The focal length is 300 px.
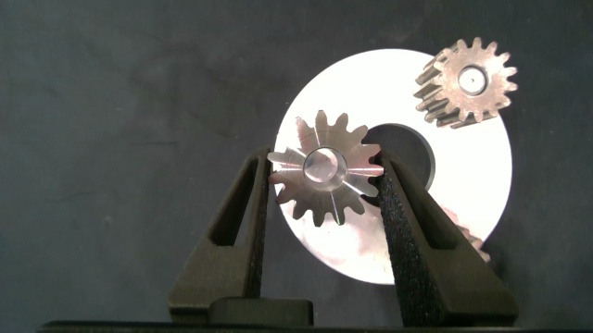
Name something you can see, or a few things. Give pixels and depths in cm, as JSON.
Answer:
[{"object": "small silvery gear", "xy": [323, 168], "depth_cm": 10.9}, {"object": "white disc", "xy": [473, 185], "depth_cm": 17.4}]

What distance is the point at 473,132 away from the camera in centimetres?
17.4

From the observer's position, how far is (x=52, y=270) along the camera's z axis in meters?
0.19

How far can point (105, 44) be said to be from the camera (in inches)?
7.42

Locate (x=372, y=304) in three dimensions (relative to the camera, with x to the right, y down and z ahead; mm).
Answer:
(46, 85, 183)

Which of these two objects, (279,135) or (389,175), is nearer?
(389,175)

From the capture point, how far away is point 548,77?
0.18m

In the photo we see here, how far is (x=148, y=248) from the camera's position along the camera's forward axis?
18.7cm

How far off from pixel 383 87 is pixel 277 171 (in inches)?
3.95

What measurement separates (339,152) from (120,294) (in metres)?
0.17

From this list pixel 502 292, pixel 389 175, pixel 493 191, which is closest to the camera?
pixel 502 292

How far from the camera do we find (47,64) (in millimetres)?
190

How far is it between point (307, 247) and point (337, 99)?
0.293 ft

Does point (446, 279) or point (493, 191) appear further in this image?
point (493, 191)

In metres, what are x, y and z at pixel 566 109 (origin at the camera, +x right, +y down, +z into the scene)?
(0.163, -0.034, 0.180)

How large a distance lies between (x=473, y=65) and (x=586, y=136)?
3.85 inches

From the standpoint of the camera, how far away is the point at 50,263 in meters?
0.19

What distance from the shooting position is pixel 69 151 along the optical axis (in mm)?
189
